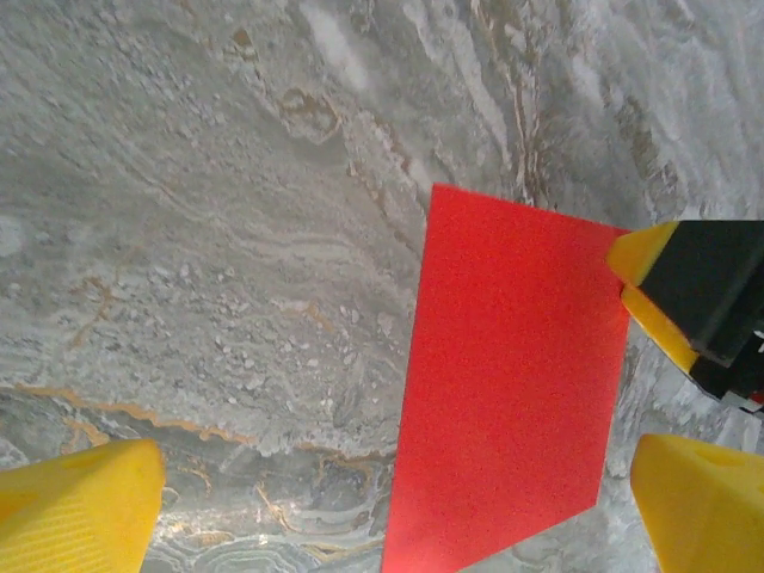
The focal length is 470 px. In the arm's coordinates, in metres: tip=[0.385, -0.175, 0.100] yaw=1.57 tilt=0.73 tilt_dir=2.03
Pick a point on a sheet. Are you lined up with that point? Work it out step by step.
Sheet: at (513, 394)
Going straight down, the gripper lands at: (242, 363)
Gap right in the picture ~ 0.145 m
Gap up in the picture ~ -0.047 m
Picture right, in the arm's axes = (cos(yaw), sin(yaw)) = (cos(1.57), sin(1.57)) = (0.001, 1.000)
Picture up, in the arm's axes = (-sin(yaw), cos(yaw)) = (-1.000, 0.001)
Move = gap right * picture right + gap up * picture up = 0.145 * (0.001, 1.000) + (-0.047) * (-1.000, 0.001) = (0.047, 0.145) m
Goal = tip + move = (0.385, -0.175) + (0.047, 0.145) = (0.432, -0.030) m
Distance to move = sqrt(0.047**2 + 0.145**2) = 0.152 m
Lined up (within 0.02 m)? 0.152 >= 0.02, so no
